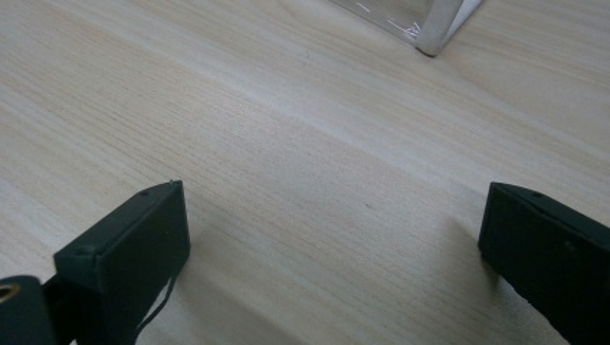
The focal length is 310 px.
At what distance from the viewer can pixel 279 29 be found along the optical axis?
14.2cm

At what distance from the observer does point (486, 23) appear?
14.3cm

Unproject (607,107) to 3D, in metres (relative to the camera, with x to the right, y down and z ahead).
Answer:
(0.118, -0.025, 0.121)

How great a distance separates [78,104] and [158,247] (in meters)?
0.090

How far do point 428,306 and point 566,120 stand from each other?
0.092 meters

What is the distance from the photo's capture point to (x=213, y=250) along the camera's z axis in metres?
0.097

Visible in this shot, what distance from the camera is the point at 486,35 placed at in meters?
0.140

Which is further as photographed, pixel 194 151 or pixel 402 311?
pixel 194 151

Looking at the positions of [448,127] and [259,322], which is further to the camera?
[448,127]

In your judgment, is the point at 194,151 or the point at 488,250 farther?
the point at 194,151

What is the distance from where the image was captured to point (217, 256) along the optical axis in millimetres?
96

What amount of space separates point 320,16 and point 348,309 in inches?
4.96

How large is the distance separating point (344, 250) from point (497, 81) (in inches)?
3.77

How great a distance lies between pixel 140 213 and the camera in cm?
6.5

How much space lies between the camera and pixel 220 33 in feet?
0.464

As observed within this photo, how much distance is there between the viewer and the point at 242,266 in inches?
3.73

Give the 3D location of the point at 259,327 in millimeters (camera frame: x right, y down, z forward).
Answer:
(-13, 43, 87)
